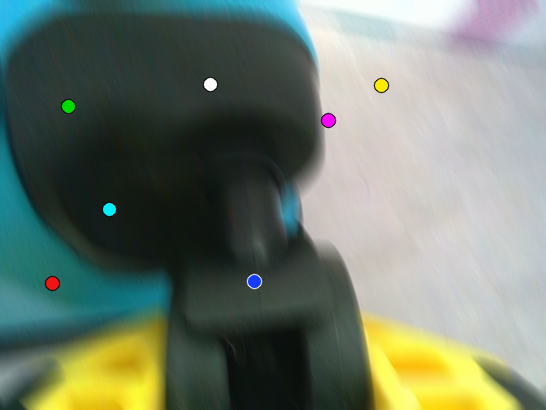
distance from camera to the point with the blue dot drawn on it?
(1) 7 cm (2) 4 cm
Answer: 1
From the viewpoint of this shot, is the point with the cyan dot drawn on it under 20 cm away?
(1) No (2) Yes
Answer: 2
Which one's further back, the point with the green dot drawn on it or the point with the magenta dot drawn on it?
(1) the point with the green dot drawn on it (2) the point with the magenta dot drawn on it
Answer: 2
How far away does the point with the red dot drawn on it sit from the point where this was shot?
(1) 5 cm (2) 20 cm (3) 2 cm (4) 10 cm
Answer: 4
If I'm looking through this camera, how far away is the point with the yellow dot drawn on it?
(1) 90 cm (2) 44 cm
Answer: 2
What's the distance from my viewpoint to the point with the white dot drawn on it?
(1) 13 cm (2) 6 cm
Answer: 2
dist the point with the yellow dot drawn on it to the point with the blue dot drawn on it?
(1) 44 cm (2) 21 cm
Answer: 1
